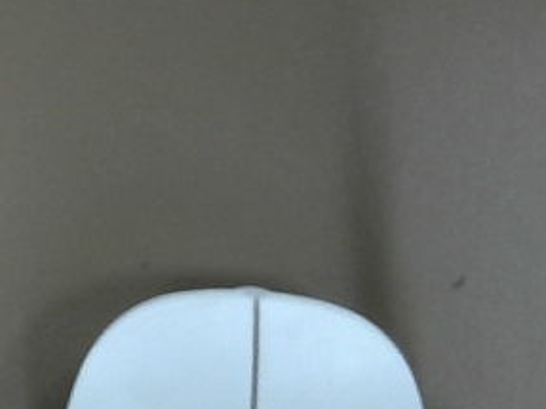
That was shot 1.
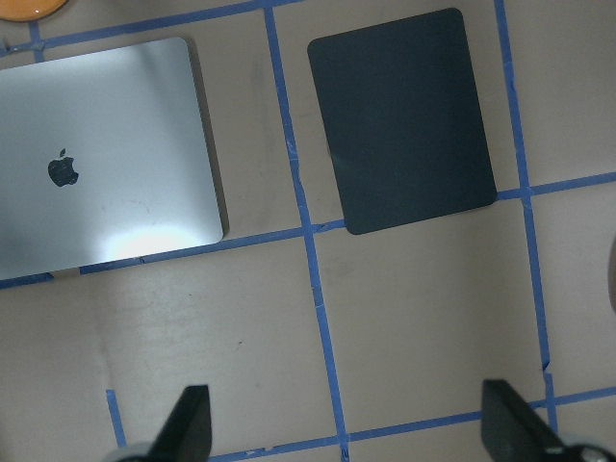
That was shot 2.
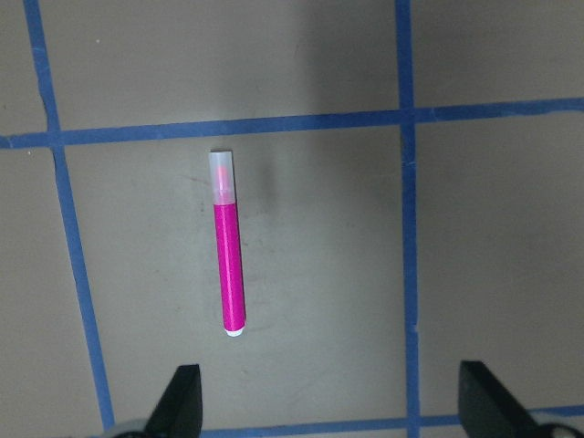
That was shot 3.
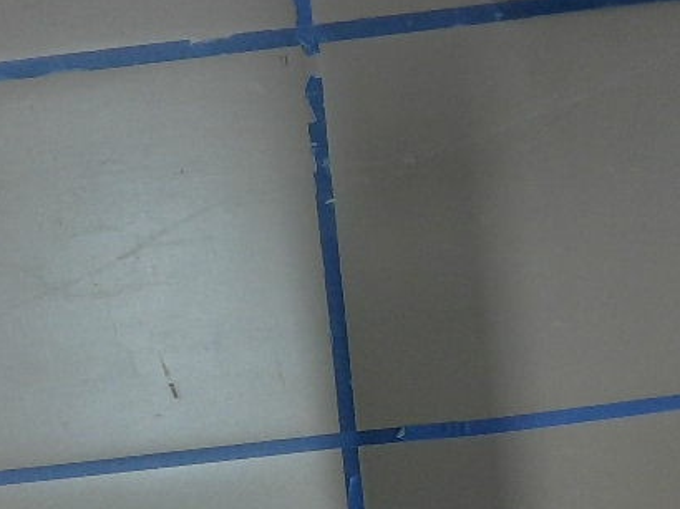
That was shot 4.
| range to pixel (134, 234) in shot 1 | 0.143 meters |
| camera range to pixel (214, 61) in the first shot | 0.141 meters |
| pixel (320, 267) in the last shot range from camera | 0.450 meters |
